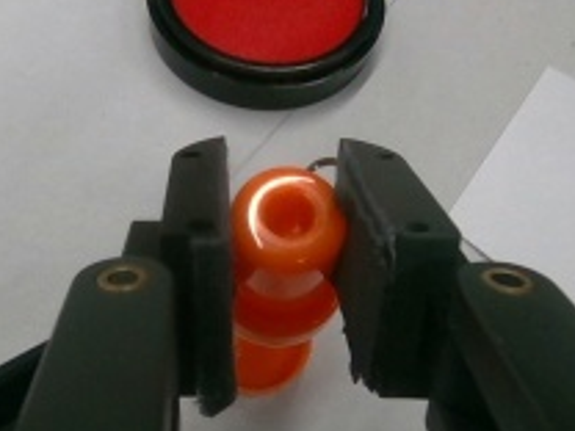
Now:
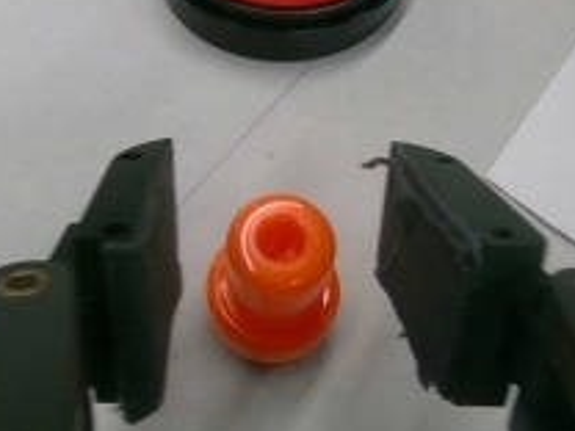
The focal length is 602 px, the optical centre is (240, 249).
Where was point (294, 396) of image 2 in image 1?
[275, 418]
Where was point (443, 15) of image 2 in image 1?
[407, 72]
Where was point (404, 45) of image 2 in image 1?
[373, 99]
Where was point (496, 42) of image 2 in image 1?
[453, 99]
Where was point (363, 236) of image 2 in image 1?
hidden
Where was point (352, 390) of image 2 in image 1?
[327, 413]
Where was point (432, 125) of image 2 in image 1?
hidden
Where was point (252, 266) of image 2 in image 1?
moved
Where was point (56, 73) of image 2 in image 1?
[54, 114]
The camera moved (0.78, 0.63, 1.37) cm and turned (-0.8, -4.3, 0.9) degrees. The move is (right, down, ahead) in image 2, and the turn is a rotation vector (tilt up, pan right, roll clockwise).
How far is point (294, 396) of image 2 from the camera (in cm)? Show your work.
Same point in image 1: (275, 418)
Lens distortion: small
With the camera's turn undone = (275, 418) rotated by (0.8, 4.3, -0.9) degrees = (323, 409)
Disparity in x = 323 - 294 = 29 px
Pixels from centre = 323 - 240 = 83 px
Depth = (focal length * move right - pixels from centre * move ahead) / disparity = (602 * 0.78 - 83 * 1.37) / 29 = (469.56 - 113.71) / 29 = 355.85 / 29 = 12.3 cm
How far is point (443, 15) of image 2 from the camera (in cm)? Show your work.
Same point in image 1: (407, 72)
Lens distortion: small
With the camera's turn undone = (407, 72) rotated by (0.8, 4.3, -0.9) degrees = (455, 55)
Disparity in y = 55 - 15 = 40 px
Pixels from centre = 55 - 249 = -194 px
Depth = (focal length * move down - pixels from centre * move ahead) / disparity = (602 * 0.63 - (-194) * 1.37) / 40 = (379.26 - (-265.78)) / 40 = 645.04 / 40 = 16.1 cm
